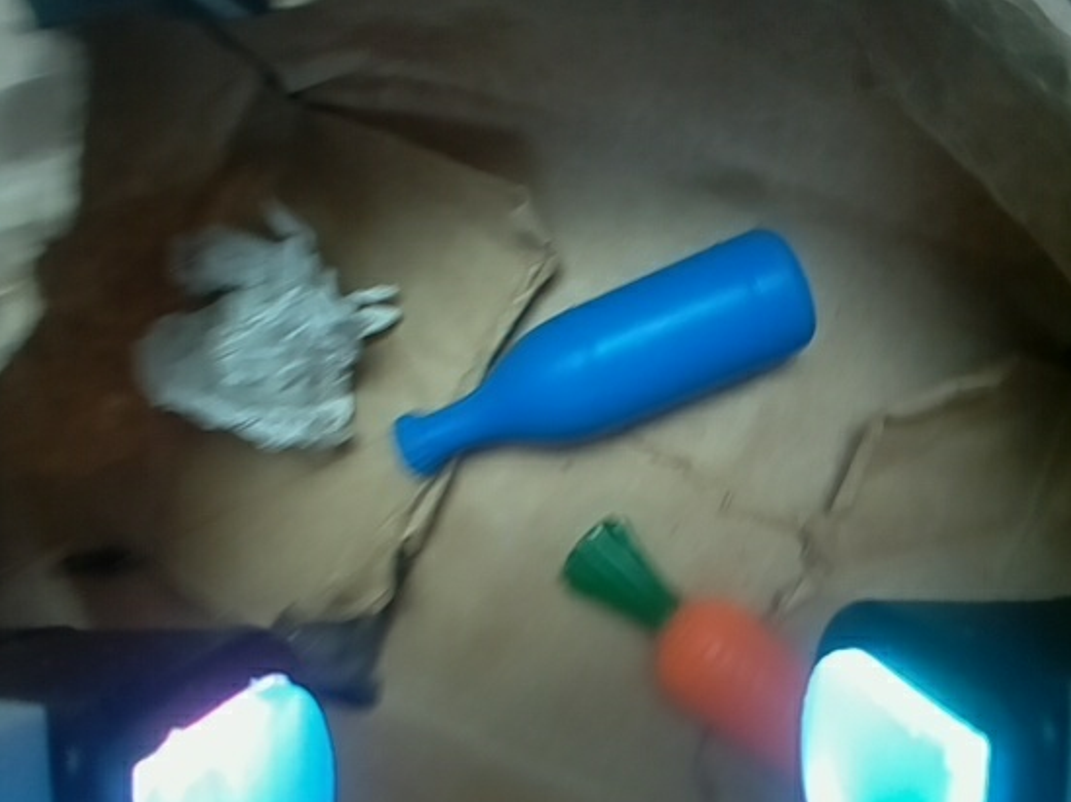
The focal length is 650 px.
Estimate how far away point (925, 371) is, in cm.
17.1
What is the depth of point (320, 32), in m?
0.16
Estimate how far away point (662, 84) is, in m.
0.16
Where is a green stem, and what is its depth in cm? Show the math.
Location: (617, 572)
Edges: (600, 604), (647, 557)
Apparent size = sqrt((647 - 600)^2 + (604 - 557)^2) = 66 px
Physical size ≈ 1.8 cm
Distance from the camera = focal length * physical size / apparent size = 650 * 1.8 / 66 = 17.7 cm
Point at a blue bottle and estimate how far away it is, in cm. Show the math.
Location: (619, 356)
Edges: (400, 457), (806, 280)
Apparent size = sqrt((806 - 400)^2 + (457 - 280)^2) = 443 px
Physical size ≈ 11.0 cm
Distance from the camera = focal length * physical size / apparent size = 650 * 11.0 / 443 = 16.1 cm
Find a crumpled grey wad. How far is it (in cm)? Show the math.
Location: (258, 346)
Edges: (228, 430), (312, 230)
Apparent size = sqrt((312 - 228)^2 + (430 - 230)^2) = 217 px
Physical size ≈ 5.6 cm
Distance from the camera = focal length * physical size / apparent size = 650 * 5.6 / 217 = 16.8 cm
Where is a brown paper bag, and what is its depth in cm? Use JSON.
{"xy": [521, 141], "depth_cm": 18.3}
